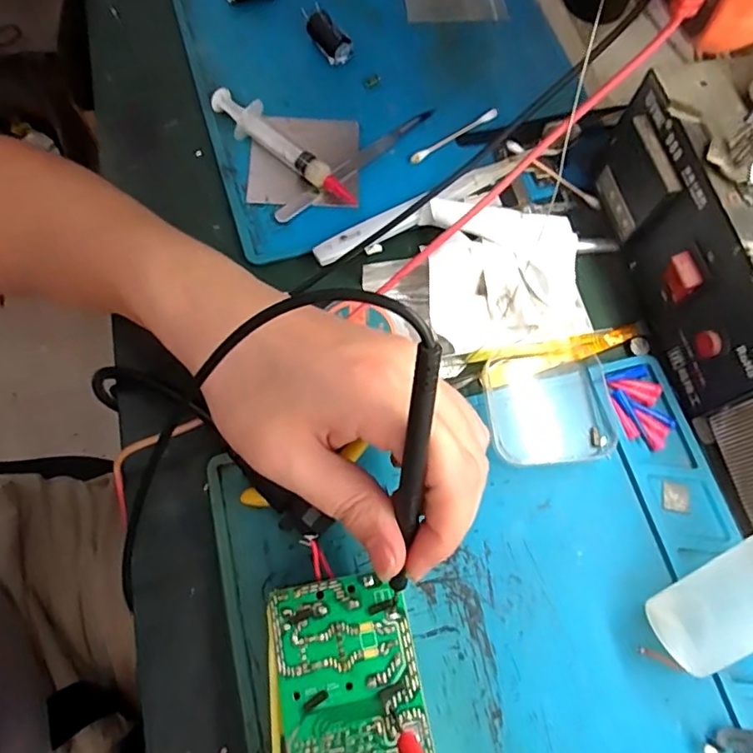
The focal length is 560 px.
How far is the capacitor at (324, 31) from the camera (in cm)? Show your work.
Edge pixels: (303, 9), (346, 63)
Real size across the line of sight ≈ 4.6 cm
Size in the image = √((346 - 303)² + (63 - 9)²) = 69 px
Distance from the camera = focal length · real size / size in the image = 560 · 4.6 / 69 = 37.3 cm
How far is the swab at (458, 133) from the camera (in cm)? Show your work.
Edge pixels: (409, 162), (497, 110)
Real size across the line of sight ≈ 6.6 cm
Size in the image = √((497 - 409)² + (162 - 110)²) = 102 px
Distance from the camera = focal length · real size / size in the image = 560 · 6.6 / 102 = 36.2 cm
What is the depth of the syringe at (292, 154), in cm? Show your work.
Edge pixels: (221, 87), (351, 206)
Real size across the line of sight ≈ 10.7 cm
Size in the image = √((351 - 221)² + (206 - 87)²) = 176 px
Distance from the camera = focal length · real size / size in the image = 560 · 10.7 / 176 = 34.0 cm
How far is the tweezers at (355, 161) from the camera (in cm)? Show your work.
Edge pixels: (277, 221), (431, 109)
Real size across the line of sight ≈ 11.8 cm
Size in the image = √((431 - 277)² + (221 - 109)²) = 190 px
Distance from the camera = focal length · real size / size in the image = 560 · 11.8 / 190 = 34.8 cm
